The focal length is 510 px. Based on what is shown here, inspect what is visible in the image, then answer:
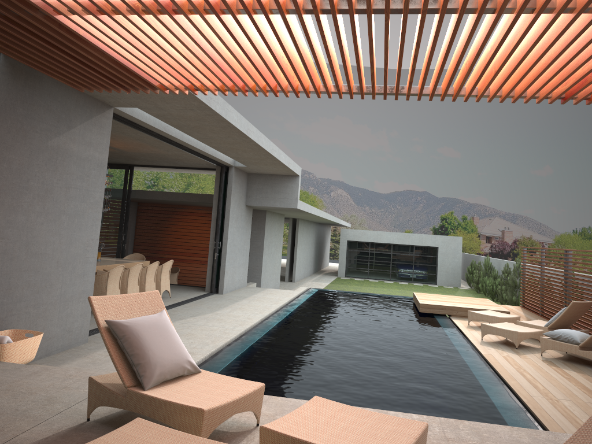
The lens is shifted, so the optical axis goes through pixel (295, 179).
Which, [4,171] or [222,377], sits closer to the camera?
[222,377]

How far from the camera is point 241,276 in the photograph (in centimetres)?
1449

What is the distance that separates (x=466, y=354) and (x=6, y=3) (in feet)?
24.6

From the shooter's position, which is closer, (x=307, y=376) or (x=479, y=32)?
(x=479, y=32)

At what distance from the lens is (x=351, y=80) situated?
487 cm

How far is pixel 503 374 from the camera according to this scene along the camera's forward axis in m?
6.78

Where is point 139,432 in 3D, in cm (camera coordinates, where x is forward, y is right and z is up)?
(269, -82, -133)

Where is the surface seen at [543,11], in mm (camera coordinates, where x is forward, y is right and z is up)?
(3086, 1496, 1014)

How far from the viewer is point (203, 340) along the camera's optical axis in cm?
754

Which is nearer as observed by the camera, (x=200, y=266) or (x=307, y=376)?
(x=307, y=376)

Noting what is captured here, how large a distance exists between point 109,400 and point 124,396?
0.13 m

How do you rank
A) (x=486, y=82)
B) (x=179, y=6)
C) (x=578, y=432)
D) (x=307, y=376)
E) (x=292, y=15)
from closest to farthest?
(x=578, y=432), (x=179, y=6), (x=292, y=15), (x=486, y=82), (x=307, y=376)

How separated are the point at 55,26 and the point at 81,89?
196 centimetres

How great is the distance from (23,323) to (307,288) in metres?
10.9

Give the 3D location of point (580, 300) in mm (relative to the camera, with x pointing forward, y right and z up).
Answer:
(10449, 5823, -2491)

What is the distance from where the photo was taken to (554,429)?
4.86 m

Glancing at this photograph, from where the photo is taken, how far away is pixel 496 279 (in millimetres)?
21971

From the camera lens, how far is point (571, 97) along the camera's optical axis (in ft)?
15.3

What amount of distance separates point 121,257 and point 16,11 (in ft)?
38.1

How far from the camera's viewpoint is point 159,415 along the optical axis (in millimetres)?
3203

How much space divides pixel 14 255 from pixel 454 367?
5705mm

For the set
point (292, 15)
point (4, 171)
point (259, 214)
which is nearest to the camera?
point (292, 15)

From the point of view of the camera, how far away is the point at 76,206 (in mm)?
6520
